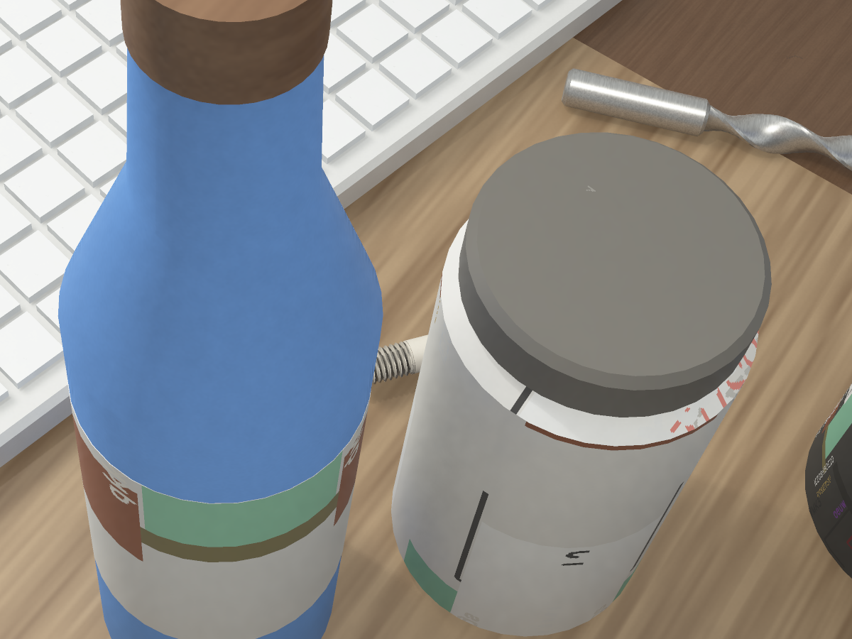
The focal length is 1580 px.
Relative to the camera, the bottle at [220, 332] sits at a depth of 0.262 metres.
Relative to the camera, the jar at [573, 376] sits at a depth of 0.303 metres.
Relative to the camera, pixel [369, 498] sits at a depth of 0.429 metres.
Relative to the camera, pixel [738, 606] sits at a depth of 0.424 metres.
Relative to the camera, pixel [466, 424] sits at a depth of 0.336 metres.
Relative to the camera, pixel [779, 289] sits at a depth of 0.482 metres.
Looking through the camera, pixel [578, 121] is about 0.508 metres away.
